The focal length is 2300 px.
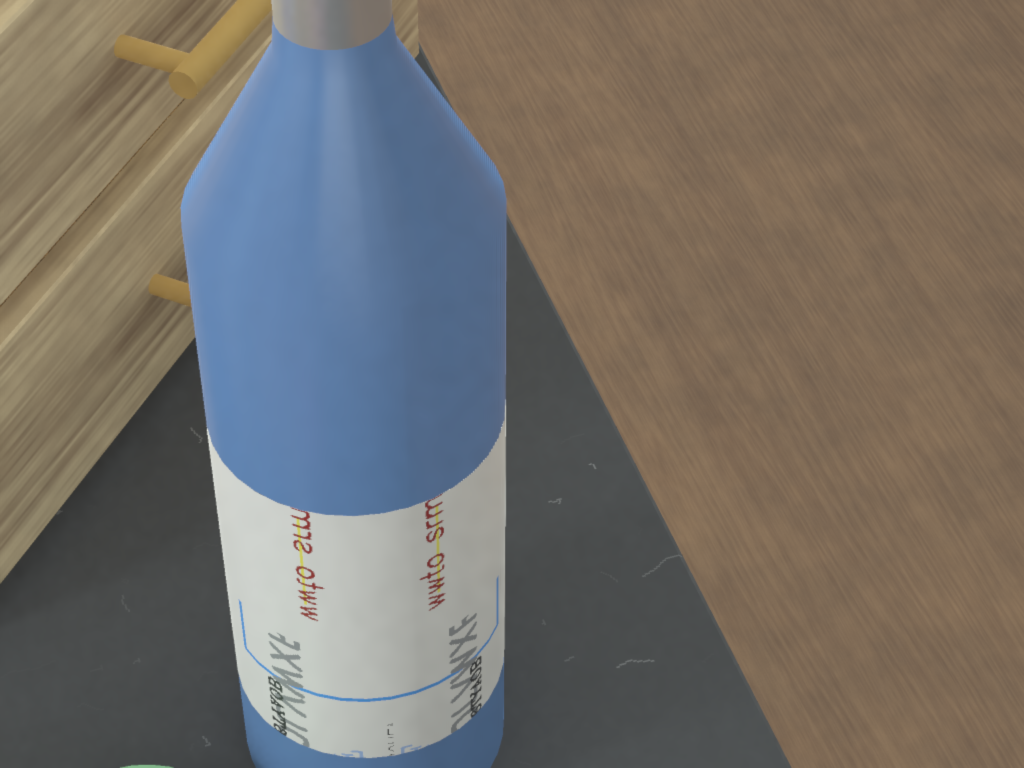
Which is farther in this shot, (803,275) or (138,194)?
(803,275)

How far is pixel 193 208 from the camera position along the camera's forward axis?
61.0 centimetres

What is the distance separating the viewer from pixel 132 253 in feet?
2.719

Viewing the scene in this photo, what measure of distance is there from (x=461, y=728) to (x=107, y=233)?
217 millimetres

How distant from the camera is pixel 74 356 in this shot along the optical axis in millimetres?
811

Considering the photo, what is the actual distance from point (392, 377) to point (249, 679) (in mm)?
163

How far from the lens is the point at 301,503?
0.645 metres

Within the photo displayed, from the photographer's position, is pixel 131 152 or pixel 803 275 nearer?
pixel 131 152

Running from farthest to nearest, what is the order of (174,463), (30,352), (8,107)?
(174,463) → (30,352) → (8,107)

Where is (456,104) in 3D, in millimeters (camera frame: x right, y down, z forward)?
(-48, -243, 2000)

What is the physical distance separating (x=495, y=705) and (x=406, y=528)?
12.3 centimetres

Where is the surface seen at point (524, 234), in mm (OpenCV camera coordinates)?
(10, -122, 1881)

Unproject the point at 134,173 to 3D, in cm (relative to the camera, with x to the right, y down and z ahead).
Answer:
(-13.5, -7.5, 82.5)

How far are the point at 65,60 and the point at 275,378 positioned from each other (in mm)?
186

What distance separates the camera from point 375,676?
698 mm

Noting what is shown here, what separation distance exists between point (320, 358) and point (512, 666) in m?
0.233

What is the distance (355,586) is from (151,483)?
0.711 ft

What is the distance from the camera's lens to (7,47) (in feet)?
2.328

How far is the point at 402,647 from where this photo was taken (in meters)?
0.691

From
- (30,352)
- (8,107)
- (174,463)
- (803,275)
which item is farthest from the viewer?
(803,275)

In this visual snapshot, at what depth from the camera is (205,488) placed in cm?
86.2

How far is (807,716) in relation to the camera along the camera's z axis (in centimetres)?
153.9
